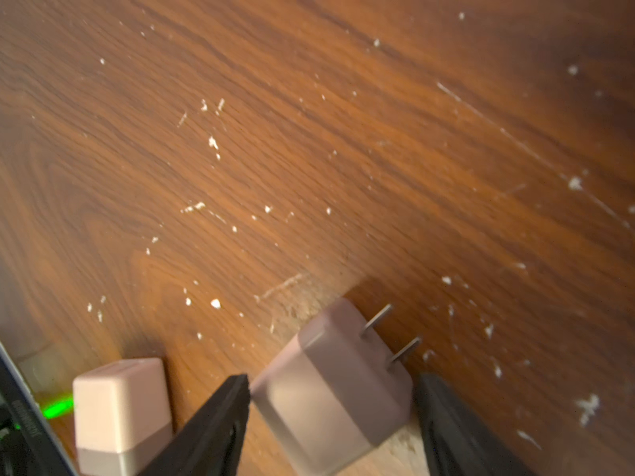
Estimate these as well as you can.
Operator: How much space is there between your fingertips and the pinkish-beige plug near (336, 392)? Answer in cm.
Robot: ~1.7 cm
